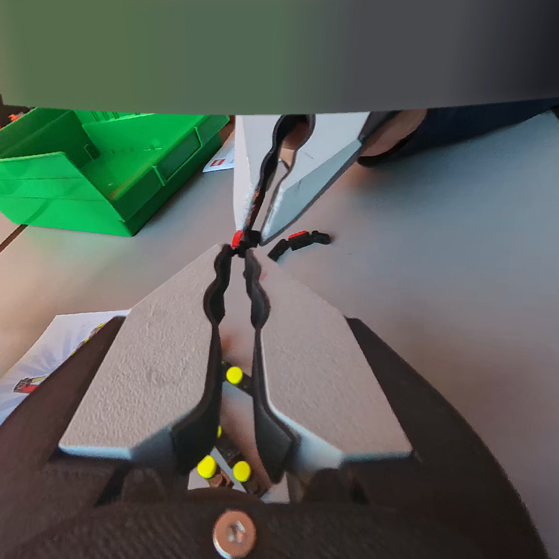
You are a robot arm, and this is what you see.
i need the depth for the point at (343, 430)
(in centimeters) Approx. 6.9 centimetres.
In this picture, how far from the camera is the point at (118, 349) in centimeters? Approx. 8.1 centimetres.
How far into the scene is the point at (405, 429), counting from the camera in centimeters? Approx. 7.1 centimetres.
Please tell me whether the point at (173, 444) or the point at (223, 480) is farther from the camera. The point at (223, 480).
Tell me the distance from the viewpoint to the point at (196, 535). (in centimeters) Approx. 4.8 centimetres.
